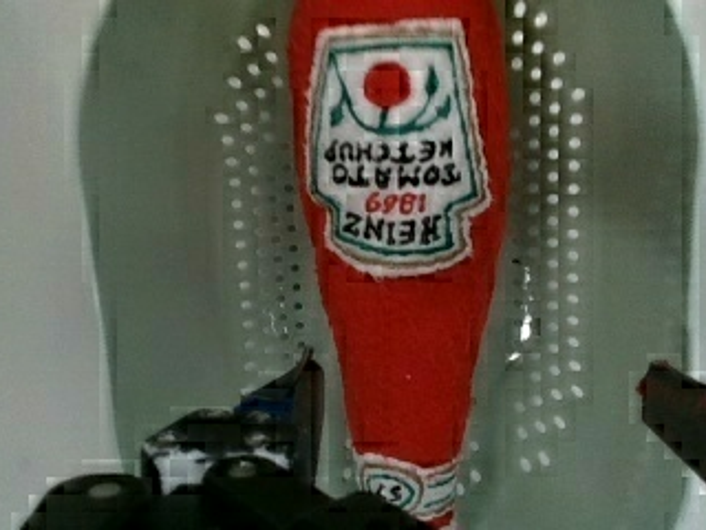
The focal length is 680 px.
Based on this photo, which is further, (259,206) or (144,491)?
(259,206)

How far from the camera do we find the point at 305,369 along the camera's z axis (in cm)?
14.9

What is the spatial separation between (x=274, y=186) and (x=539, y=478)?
13.9 cm

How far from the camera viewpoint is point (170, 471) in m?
0.107

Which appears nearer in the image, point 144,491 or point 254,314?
point 144,491

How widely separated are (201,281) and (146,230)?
0.084 ft

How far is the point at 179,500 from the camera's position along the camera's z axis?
10.3 centimetres

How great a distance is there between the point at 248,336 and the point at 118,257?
52mm

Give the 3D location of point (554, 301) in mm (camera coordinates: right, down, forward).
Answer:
(70, 13, 238)

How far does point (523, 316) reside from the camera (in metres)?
0.240

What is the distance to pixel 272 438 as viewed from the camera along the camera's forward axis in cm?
11.6

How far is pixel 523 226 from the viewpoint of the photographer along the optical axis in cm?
23.5

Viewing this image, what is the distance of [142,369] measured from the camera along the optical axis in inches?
9.26

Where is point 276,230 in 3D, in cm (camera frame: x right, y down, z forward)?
(-2.7, -1.2, 24.2)

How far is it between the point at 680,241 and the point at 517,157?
0.061m

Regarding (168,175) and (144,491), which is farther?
(168,175)

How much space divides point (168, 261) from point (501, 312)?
4.65 inches

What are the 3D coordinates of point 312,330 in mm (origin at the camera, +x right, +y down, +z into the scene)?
(-15, 23, 243)

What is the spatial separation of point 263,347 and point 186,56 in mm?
103

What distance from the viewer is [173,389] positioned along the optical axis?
0.237 m

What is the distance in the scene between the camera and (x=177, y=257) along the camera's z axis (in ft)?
0.782
